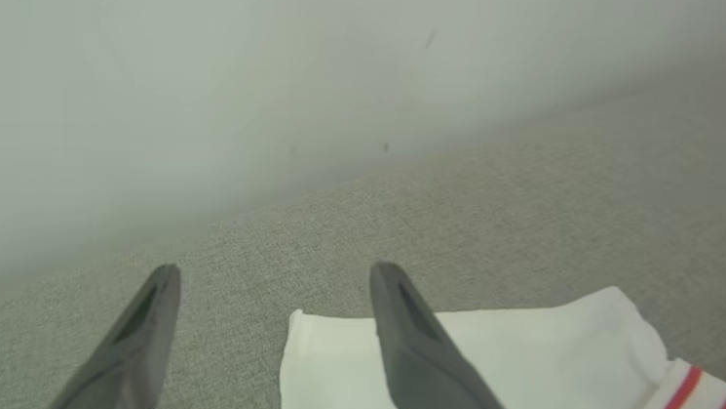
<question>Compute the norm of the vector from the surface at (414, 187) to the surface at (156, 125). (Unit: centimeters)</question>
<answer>19.4 centimeters</answer>
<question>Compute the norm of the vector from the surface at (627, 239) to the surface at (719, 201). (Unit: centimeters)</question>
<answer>7.4 centimeters</answer>
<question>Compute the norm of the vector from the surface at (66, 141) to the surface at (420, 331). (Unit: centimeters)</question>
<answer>32.5 centimeters</answer>
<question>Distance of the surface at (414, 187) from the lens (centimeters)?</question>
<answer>30.8 centimeters</answer>
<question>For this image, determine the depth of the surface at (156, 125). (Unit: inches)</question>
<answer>13.5 inches</answer>
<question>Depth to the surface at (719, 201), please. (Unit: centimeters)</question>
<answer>30.6 centimeters</answer>
